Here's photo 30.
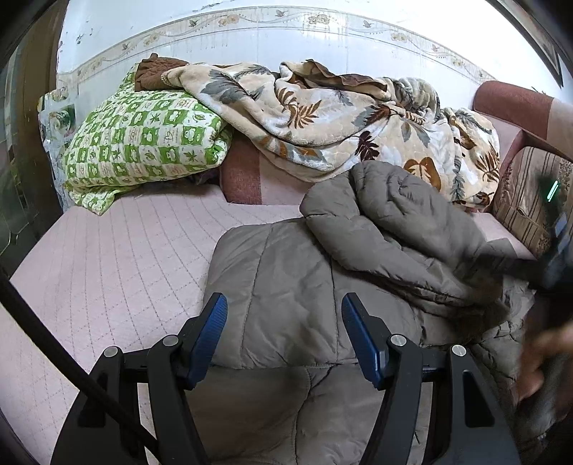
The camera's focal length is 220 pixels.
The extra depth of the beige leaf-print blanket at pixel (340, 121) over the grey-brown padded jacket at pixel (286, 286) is 9.3 inches.
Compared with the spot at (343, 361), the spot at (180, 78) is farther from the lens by 7.8 inches.
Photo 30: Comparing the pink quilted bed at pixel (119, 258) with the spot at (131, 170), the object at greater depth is the spot at (131, 170).
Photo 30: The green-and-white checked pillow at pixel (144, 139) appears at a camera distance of 13.2 inches.
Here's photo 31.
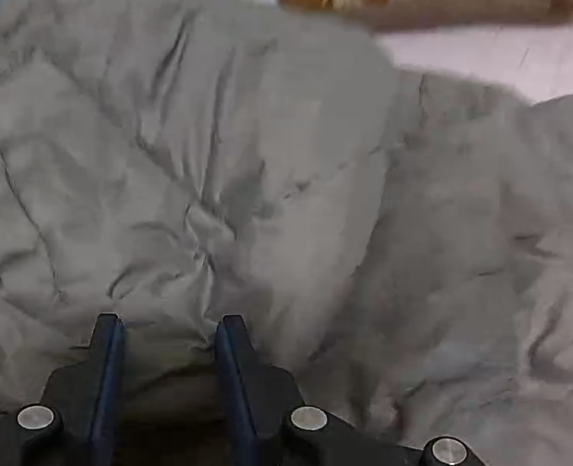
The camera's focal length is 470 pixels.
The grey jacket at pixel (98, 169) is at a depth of 5.4 inches.
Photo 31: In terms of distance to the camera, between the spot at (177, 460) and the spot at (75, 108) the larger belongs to the spot at (75, 108).
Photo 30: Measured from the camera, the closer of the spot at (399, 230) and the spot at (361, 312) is the spot at (361, 312).
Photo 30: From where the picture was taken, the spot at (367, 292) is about 7.0 inches away.
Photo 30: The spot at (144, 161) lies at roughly 14.2 inches from the camera.
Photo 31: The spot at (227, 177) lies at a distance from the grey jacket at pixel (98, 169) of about 1.6 inches.
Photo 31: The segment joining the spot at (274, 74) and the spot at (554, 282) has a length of 4.9 inches.
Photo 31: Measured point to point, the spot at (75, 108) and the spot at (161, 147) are 1.4 inches apart.
